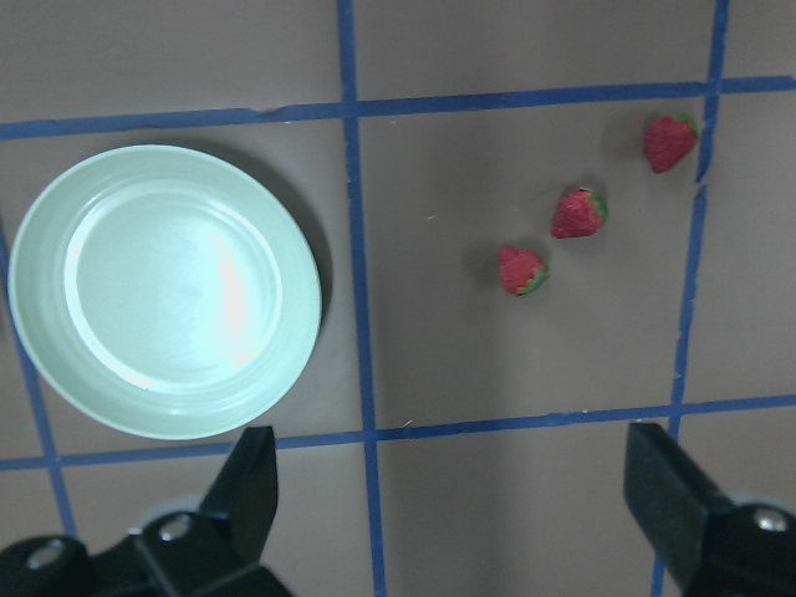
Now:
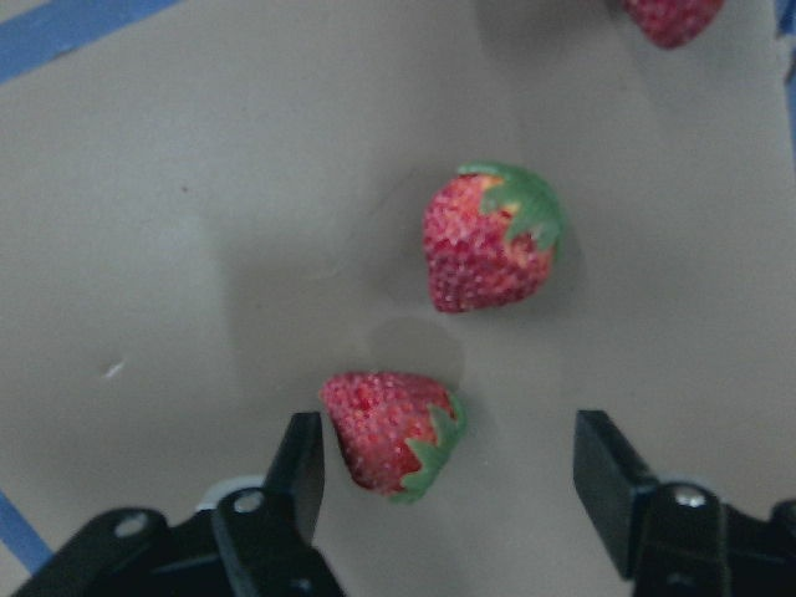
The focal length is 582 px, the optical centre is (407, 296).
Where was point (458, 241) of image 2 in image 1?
[574, 209]
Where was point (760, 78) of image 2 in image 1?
[685, 195]
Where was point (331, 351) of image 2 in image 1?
[506, 239]
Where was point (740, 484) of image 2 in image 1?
[637, 360]
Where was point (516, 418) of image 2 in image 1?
[560, 293]
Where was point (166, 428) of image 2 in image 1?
[435, 246]
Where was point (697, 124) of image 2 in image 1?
[659, 203]
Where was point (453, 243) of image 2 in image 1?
[572, 209]
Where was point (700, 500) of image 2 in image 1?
on the gripper
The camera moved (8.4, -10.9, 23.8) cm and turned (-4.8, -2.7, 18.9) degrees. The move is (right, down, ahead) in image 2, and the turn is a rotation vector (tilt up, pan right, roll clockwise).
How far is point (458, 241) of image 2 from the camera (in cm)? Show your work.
Match in image 1: (574, 209)
Lens distortion: small
With the camera's turn undone = (574, 209) rotated by (4.8, 2.7, -18.9) degrees = (560, 102)
Shift in y = 102 - 241 = -139 px
Pixels from centre = 102 - 296 = -194 px
Depth = (focal length * move down - pixels from centre * move ahead) / shift = (582 * (-10.9) - (-194) * 23.8) / (-139) = (-6343.8 - (-4617.2)) / (-139) = -1726.6 / (-139) = 12.4 cm
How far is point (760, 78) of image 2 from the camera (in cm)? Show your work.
Match in image 1: (685, 195)
Lens distortion: small
With the camera's turn undone = (685, 195) rotated by (4.8, 2.7, -18.9) degrees = (668, 48)
Shift in x = 668 - 760 = -92 px
Pixels from centre = 668 - 407 = 261 px
Depth = (focal length * move right - pixels from centre * move ahead) / shift = (582 * 8.4 - 261 * 23.8) / (-92) = (4888.8 - 6211.8) / (-92) = -1323 / (-92) = 14.4 cm
